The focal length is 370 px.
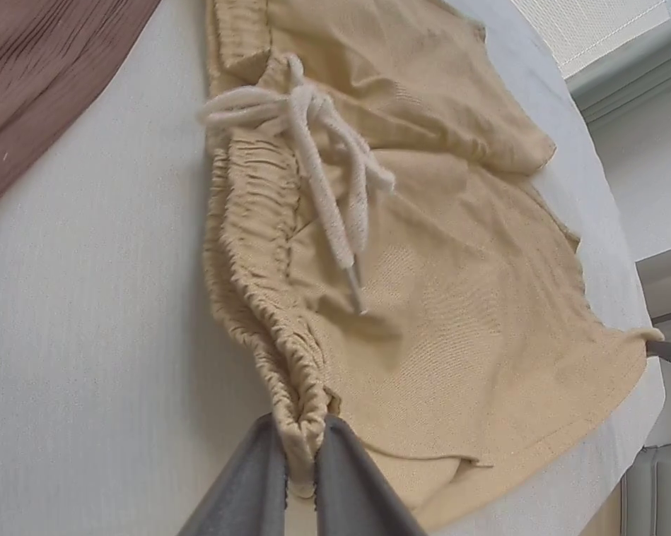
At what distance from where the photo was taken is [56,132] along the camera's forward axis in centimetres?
10.3

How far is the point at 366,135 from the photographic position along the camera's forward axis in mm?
193

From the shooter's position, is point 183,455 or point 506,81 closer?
point 183,455

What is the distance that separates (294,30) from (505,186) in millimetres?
242

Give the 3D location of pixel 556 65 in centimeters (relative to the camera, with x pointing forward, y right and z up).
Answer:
(118.1, 87.4, 75.1)

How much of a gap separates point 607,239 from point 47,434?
90.2 centimetres

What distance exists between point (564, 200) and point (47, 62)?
610 mm

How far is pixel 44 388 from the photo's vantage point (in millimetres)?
89

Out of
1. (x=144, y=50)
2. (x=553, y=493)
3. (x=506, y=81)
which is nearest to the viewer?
(x=144, y=50)

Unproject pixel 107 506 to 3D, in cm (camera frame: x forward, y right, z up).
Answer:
(9.1, -6.9, -7.8)

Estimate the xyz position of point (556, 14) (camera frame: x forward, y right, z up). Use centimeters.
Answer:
(121.0, 96.9, 102.9)

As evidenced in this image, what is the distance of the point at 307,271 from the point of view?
0.418 ft

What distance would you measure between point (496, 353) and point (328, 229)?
0.533ft

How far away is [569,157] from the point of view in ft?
2.13

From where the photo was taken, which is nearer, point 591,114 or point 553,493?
point 553,493

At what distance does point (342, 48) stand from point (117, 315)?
179mm

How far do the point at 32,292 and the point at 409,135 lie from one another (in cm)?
20.6

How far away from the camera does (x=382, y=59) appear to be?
0.22 meters

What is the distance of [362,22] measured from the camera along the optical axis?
0.20 meters

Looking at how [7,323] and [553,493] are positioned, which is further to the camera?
[553,493]

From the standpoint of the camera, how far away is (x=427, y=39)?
30.0 centimetres

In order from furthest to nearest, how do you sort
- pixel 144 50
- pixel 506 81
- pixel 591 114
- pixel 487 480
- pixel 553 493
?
pixel 591 114 → pixel 506 81 → pixel 553 493 → pixel 487 480 → pixel 144 50

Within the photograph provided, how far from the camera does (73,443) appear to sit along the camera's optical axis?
91 millimetres
